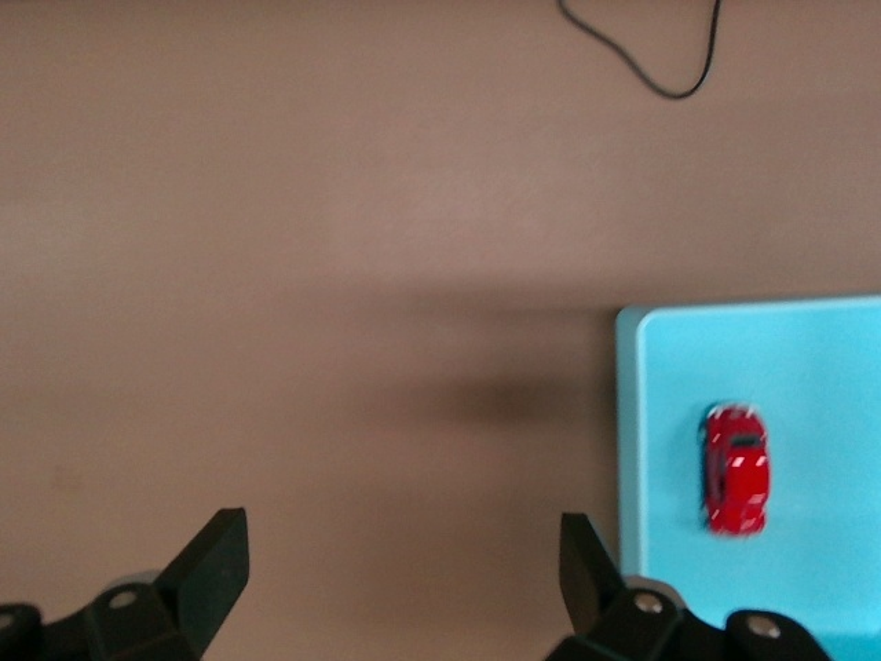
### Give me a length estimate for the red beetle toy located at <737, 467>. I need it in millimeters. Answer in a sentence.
The span of the red beetle toy located at <737, 467> along its longest direction is 106 mm.

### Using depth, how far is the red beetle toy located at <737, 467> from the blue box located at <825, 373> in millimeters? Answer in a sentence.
The direct distance between the red beetle toy located at <737, 467> and the blue box located at <825, 373> works out to 111 mm.

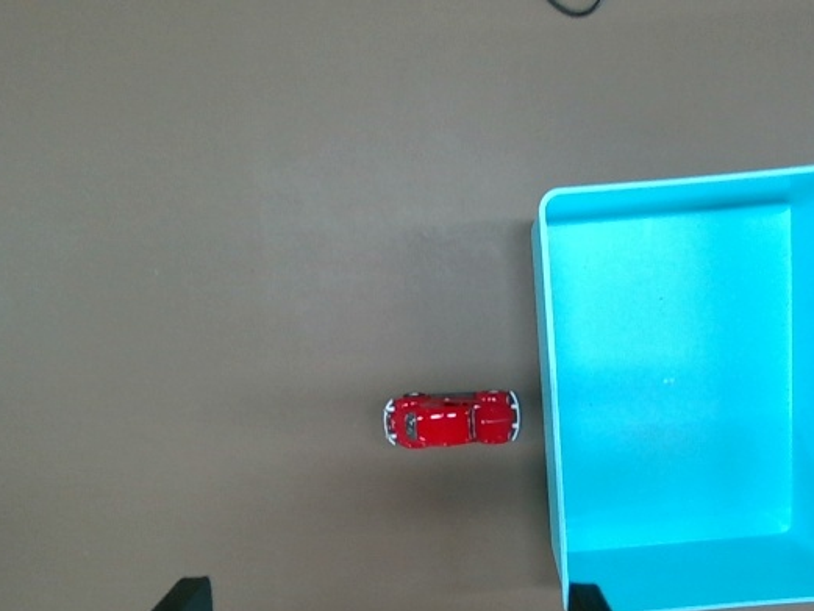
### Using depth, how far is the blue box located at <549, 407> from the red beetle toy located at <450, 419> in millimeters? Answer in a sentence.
The direct distance between the blue box located at <549, 407> and the red beetle toy located at <450, 419> works out to 78 mm.

